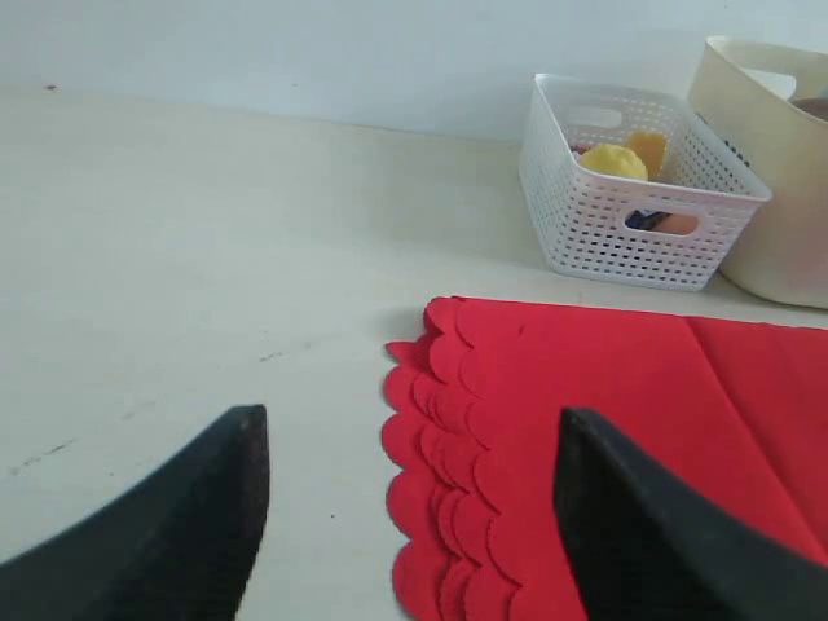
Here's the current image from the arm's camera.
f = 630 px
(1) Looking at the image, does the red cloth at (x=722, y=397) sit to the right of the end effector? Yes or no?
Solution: Yes.
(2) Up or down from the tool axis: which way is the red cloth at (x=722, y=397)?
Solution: Down.
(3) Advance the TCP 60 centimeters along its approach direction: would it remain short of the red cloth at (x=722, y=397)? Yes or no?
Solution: No.
